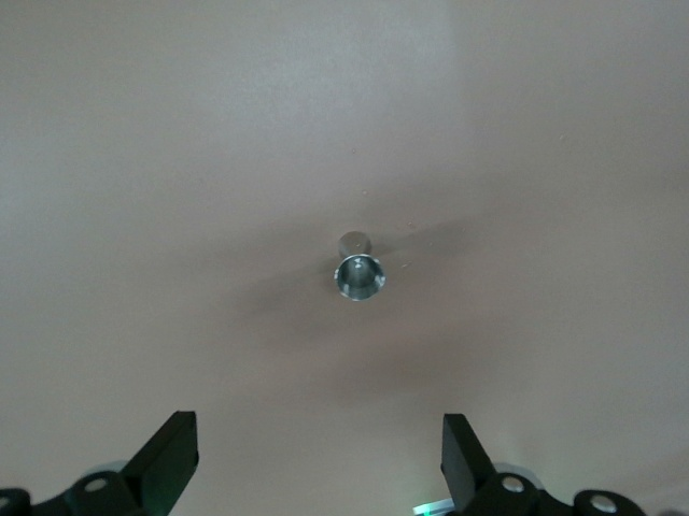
1. displacement to the metal jigger, fingertip origin, gripper axes
[centimeters] Number only. Use signs: + is left and up and forward.
[-2, +2, +27]
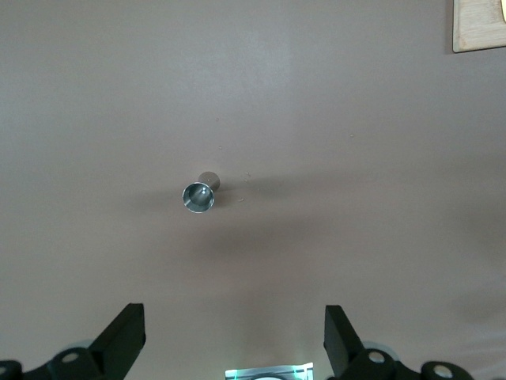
2. displacement to the metal jigger, fingertip origin, gripper axes
[centimeters] Number only. Use signs: + is left and up and forward.
[+8, +3, +33]
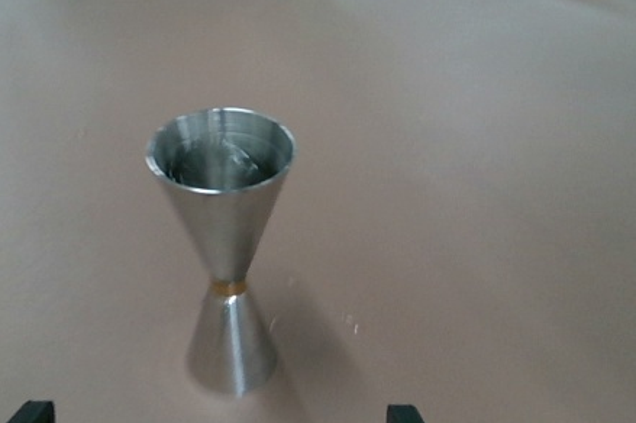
3. displacement to the jigger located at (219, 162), fingertip origin, gripper axes
[centimeters] Number only. Positive means left and up and forward.
[+0, +7, +5]
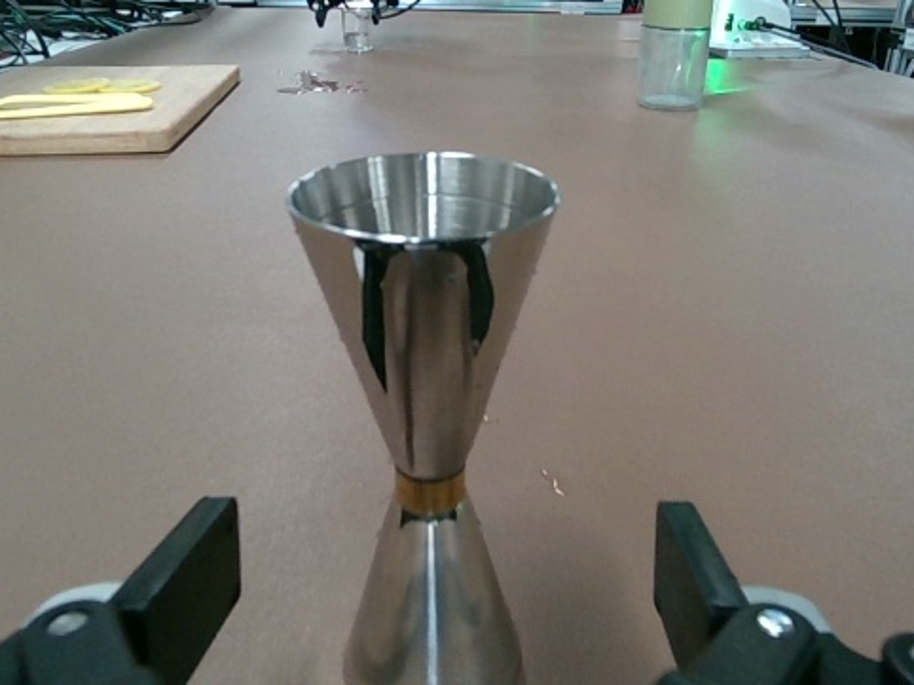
4. displacement to the metal jigger, fingertip origin, gripper axes
[centimeters] Number only. Use signs: + is left and up and forward.
[+0, +7, -5]
